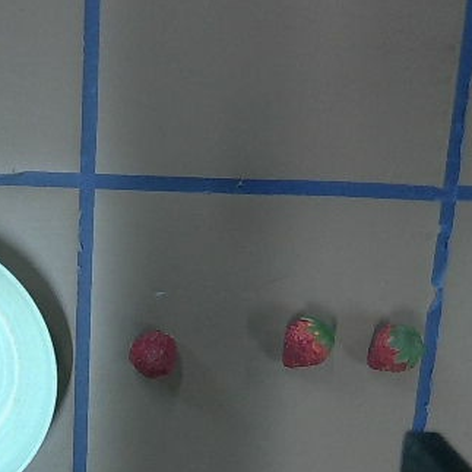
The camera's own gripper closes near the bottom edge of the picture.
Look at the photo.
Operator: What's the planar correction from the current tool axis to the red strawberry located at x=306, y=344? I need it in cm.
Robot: Right 9 centimetres, down 5 centimetres
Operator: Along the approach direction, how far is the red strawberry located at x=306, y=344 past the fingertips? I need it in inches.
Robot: 11 inches
